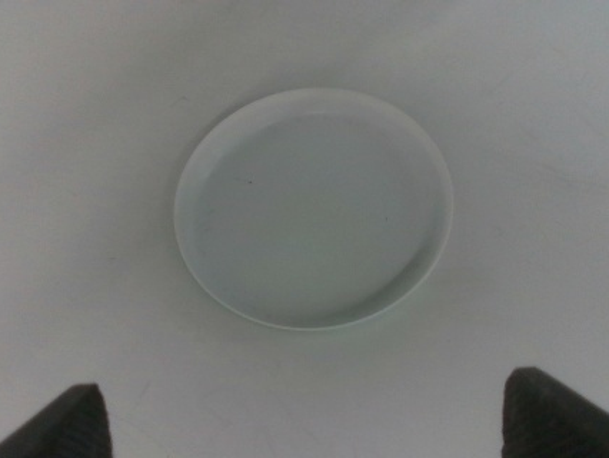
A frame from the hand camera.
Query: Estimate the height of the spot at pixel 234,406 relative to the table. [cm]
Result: around 0.0 centimeters
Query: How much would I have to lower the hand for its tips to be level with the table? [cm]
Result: around 26.9 centimeters
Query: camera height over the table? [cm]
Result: around 38.7 centimeters
